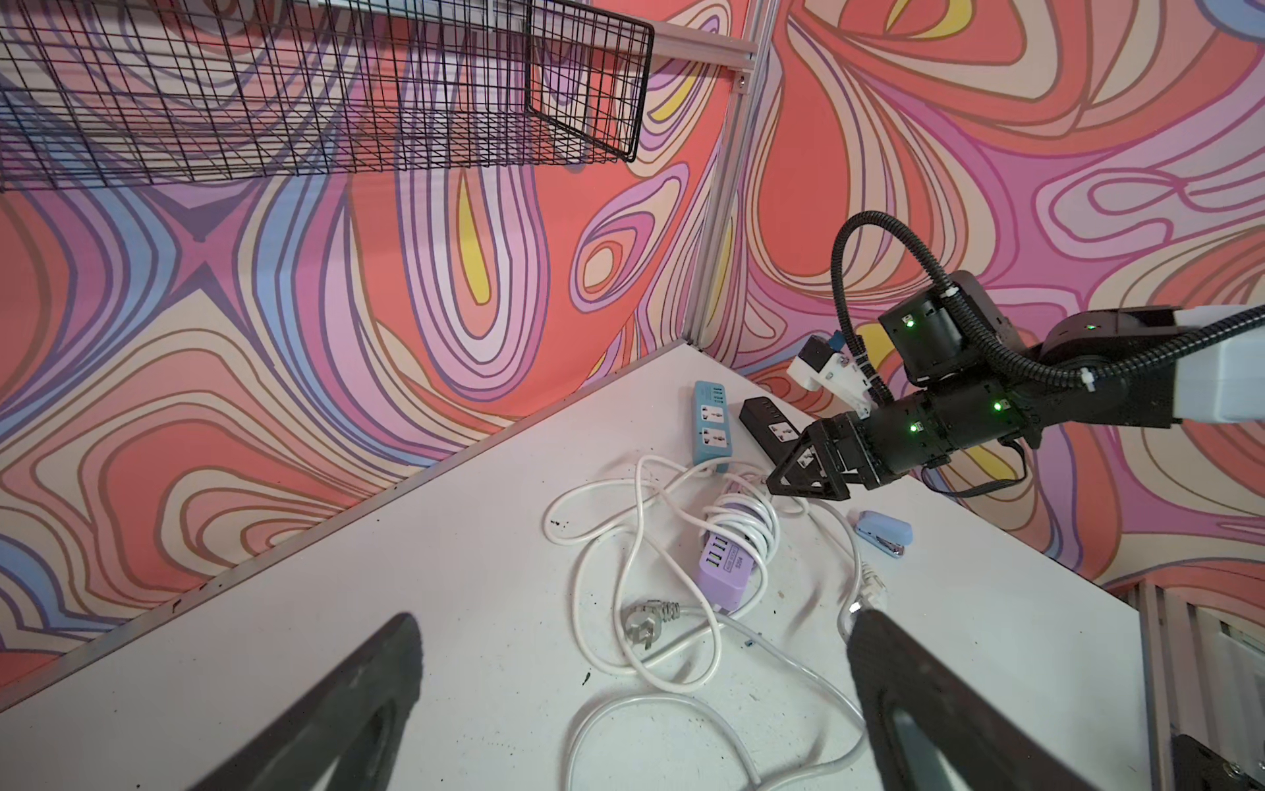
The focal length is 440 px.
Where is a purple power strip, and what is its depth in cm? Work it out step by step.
Location: (722, 578)
Opposite edges: (698, 565), (747, 583)
Span in pixels = √((747 − 698)² + (583 − 565)²) = 52 px
Physical span ≈ 4.9 cm
Distance = focal length × physical span / span in pixels = 440 × 4.9 / 52 = 41.5 cm
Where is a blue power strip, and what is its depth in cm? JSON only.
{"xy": [713, 440], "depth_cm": 63.6}
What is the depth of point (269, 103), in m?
0.33
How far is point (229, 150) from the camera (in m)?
0.33
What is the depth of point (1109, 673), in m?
0.46
